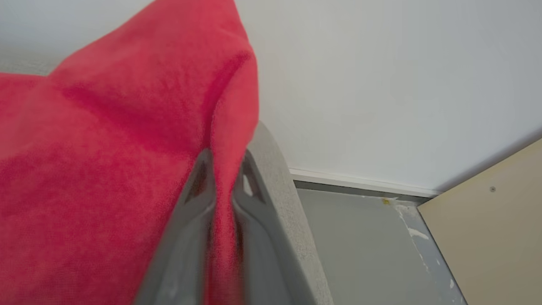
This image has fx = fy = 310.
Next: the spot at pixel 433,90 or the spot at pixel 278,37, which is closer to the camera?
The spot at pixel 278,37
Need depth of the spot at pixel 270,61 from the camera.
410mm
At what distance from the camera does the spot at pixel 295,43 appear?
399mm
Report the depth value at the spot at pixel 418,70.
476mm
